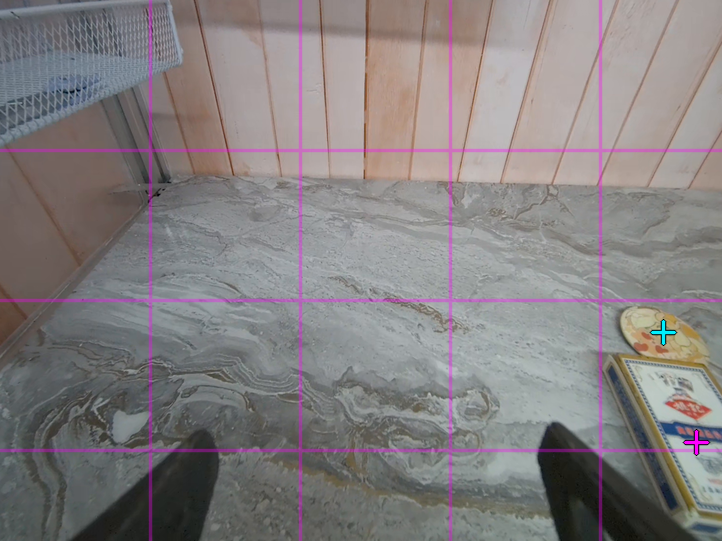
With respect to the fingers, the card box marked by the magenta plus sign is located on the right.
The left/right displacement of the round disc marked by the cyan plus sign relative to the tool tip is 226 millimeters right.
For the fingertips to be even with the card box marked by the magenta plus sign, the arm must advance 57 millimeters.
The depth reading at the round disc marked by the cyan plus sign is 257 millimeters.
